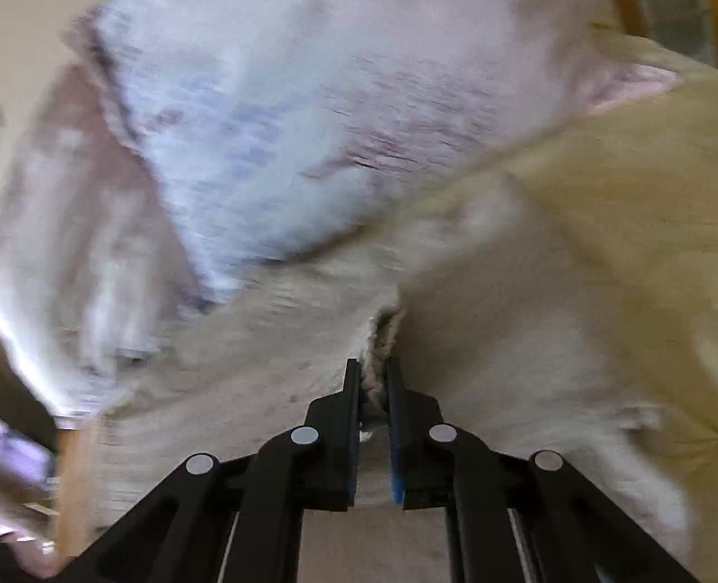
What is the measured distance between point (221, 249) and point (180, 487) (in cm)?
22.2

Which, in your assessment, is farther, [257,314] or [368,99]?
[257,314]

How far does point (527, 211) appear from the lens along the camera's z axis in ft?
0.589

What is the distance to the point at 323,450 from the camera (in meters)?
0.081

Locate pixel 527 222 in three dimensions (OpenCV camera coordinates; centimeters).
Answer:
(9.5, -3.9, 17.5)

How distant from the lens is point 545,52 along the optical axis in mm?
159

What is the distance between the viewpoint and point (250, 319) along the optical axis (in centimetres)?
26.1

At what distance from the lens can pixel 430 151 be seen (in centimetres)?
20.6

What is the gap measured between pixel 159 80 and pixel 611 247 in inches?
13.42

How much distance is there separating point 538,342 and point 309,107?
0.612 feet

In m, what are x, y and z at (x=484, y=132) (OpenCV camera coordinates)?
(0.081, -0.104, 0.195)

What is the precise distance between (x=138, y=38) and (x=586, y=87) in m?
0.384

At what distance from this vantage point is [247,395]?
8.70 inches

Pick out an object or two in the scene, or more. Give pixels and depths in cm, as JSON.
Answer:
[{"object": "sweater", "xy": [263, 366], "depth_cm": 22.8}]

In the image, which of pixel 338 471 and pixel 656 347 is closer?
pixel 338 471

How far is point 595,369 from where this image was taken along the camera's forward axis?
11.0 cm

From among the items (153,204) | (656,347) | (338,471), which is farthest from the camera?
(153,204)

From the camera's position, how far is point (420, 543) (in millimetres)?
112
